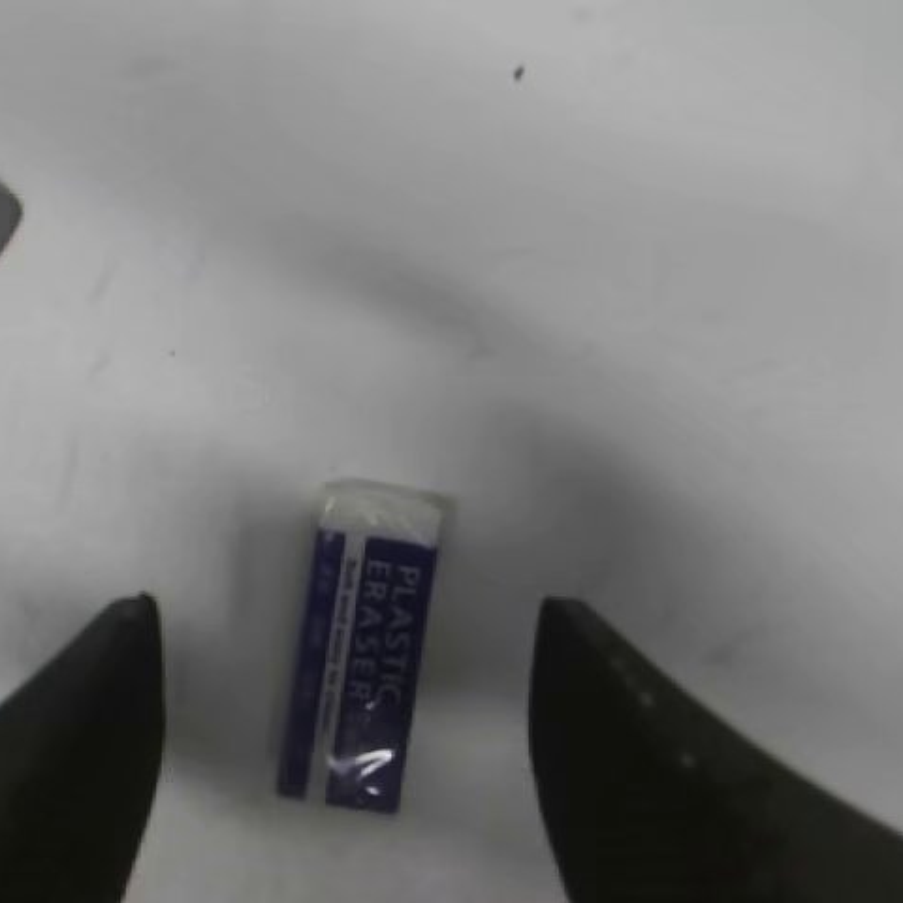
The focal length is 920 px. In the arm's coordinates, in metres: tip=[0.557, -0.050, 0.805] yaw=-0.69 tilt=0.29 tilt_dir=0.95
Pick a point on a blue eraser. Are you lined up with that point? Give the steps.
Blue eraser: pixel (364, 646)
Where the gripper would land: (347, 635)
Gap right in the picture: about 0.003 m
Gap up in the picture: about -0.002 m
Picture right, in the arm's axes = (cos(yaw), sin(yaw)) = (cos(-0.69), sin(-0.69)) = (0.771, -0.637)
Picture up, in the arm's axes = (-sin(yaw), cos(yaw)) = (0.637, 0.771)
Move = gap right * picture right + gap up * picture up = 0.003 * (0.771, -0.637) + (-0.002) * (0.637, 0.771) = (0.001, -0.003) m
Goal = tip + move = (0.557, -0.050) + (0.001, -0.003) = (0.558, -0.053) m
Length of the move = sqrt(0.001^2 + (-0.003)^2) = 0.003 m
Lined up (within 0.02 m)? 0.003 < 0.02, so yes
